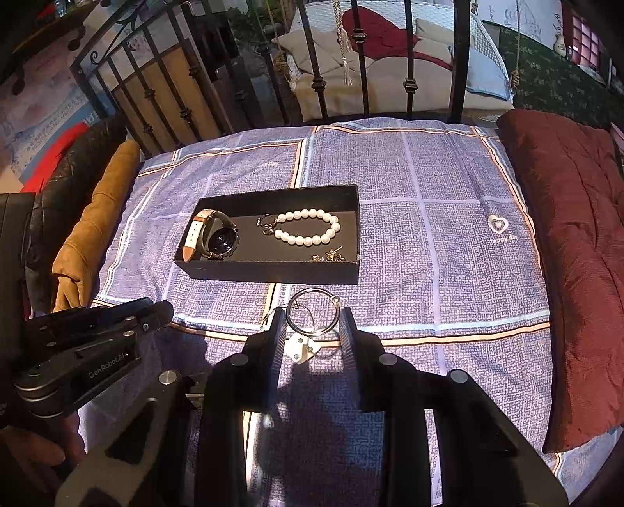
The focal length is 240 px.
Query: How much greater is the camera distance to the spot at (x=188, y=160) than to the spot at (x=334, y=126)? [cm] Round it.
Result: 6
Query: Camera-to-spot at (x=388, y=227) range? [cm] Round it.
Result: 26
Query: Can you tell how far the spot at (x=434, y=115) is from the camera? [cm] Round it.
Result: 84
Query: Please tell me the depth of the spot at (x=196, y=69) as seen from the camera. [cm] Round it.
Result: 47
